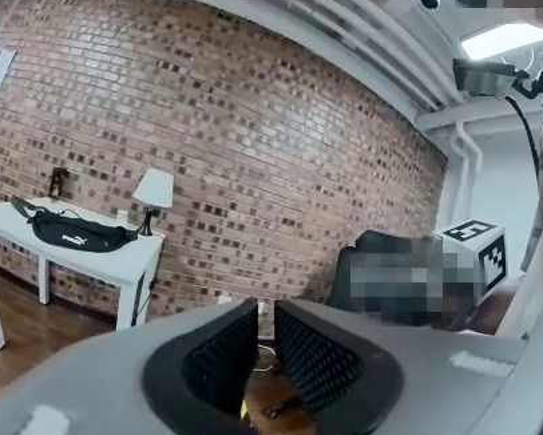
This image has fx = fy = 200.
Operator: How far into the scene is the point at (301, 44), counting from the camera?
Robot: The point at (301, 44) is at a depth of 1.237 m.
Operator: How far into the scene is the point at (191, 180), counting from the camera?
Robot: The point at (191, 180) is at a depth of 1.164 m.
Operator: How far into the scene is the point at (183, 159), counting from the camera?
Robot: The point at (183, 159) is at a depth of 1.129 m.
